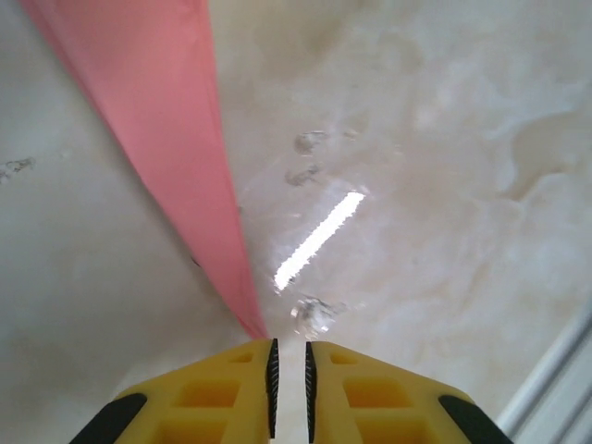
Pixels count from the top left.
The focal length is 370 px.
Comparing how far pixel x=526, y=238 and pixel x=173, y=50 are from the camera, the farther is pixel x=526, y=238.
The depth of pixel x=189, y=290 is 10.7 cm.
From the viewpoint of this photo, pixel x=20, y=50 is 8.7 cm away.
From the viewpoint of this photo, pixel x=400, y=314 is 13.3 cm away.
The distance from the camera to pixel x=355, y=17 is 11.4 cm.
